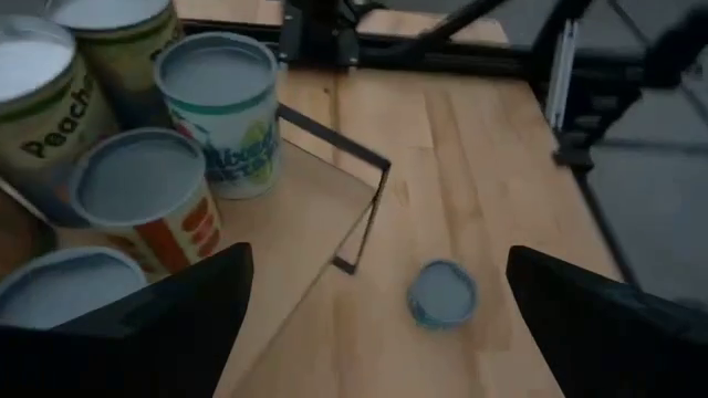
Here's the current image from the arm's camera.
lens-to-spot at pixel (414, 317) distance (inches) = 14
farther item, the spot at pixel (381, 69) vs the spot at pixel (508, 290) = spot at pixel (381, 69)
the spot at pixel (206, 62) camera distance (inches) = 8
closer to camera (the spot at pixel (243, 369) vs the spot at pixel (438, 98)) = spot at pixel (243, 369)
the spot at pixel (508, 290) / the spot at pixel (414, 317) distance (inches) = 4
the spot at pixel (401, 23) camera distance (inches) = 26
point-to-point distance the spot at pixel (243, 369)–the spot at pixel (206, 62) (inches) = 7
